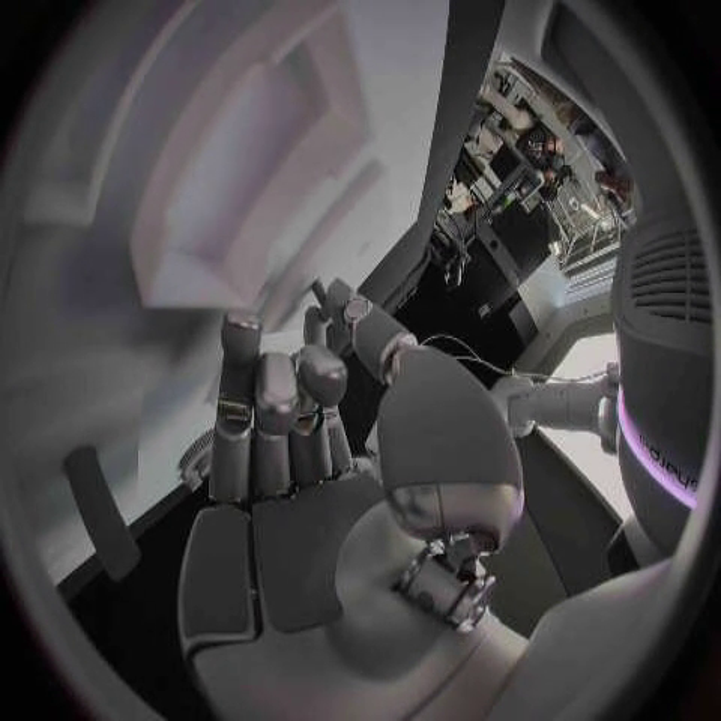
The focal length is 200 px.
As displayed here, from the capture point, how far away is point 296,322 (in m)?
0.167

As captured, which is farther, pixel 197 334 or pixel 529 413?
pixel 529 413

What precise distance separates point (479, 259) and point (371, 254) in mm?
1042

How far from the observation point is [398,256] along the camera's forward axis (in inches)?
12.01

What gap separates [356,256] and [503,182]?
111.2 cm

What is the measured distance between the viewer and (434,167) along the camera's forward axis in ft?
0.485

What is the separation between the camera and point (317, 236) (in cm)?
10.0

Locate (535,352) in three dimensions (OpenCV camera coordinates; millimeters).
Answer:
(2895, -70, 2456)

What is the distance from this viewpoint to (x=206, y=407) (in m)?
0.131

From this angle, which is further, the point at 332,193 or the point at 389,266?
the point at 389,266

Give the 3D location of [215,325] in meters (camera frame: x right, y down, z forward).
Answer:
(-0.069, -0.013, 0.085)

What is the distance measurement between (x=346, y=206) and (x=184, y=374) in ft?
0.377

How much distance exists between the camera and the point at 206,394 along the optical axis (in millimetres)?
120

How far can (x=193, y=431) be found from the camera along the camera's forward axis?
135mm

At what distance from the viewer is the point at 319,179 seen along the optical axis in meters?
0.070

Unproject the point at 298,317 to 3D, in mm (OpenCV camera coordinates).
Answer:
(-47, -27, 163)

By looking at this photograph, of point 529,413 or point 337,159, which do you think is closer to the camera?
point 337,159

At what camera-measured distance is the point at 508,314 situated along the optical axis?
278.2cm

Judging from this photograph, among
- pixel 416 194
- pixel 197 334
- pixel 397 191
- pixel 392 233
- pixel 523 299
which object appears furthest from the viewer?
pixel 523 299

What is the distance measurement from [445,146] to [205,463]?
333 mm

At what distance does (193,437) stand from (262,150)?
0.616 ft

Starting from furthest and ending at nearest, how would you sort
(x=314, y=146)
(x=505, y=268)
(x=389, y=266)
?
(x=505, y=268) → (x=389, y=266) → (x=314, y=146)

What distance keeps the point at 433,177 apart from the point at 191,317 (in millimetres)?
222
